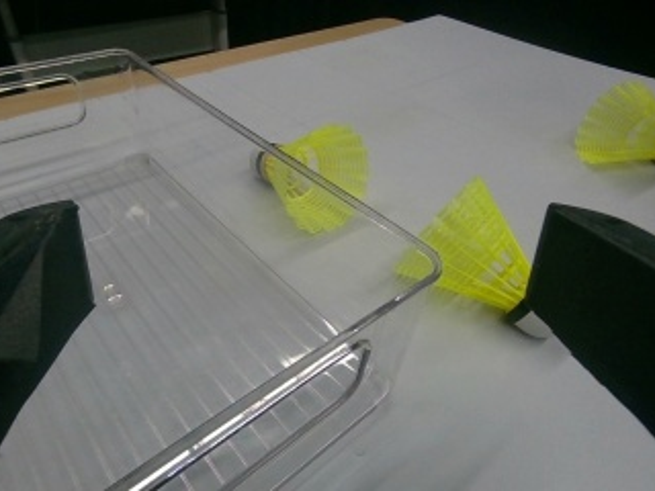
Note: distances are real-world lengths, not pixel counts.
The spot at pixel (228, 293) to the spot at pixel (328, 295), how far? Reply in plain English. The segment joining the spot at pixel (228, 293) and the spot at pixel (328, 295) has a length of 5.3 cm.
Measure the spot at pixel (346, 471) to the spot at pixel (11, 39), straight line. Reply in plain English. In the real scene, the spot at pixel (346, 471) and the spot at pixel (11, 39) are separated by 162.7 cm, point to point.
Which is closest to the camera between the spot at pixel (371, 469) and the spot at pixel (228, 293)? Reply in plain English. Of the spot at pixel (371, 469) and the spot at pixel (228, 293), nearest the camera position is the spot at pixel (371, 469).
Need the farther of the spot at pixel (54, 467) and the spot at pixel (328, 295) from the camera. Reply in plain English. Out of the spot at pixel (54, 467) and the spot at pixel (328, 295), the one further from the camera is the spot at pixel (328, 295).
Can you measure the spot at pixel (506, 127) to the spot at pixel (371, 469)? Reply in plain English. The spot at pixel (371, 469) lies at a distance from the spot at pixel (506, 127) of about 34.3 cm.
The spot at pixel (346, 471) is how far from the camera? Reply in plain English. The distance between the camera and the spot at pixel (346, 471) comes out to 17.0 cm.
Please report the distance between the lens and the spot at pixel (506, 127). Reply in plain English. The spot at pixel (506, 127) lies at roughly 41.6 cm from the camera.
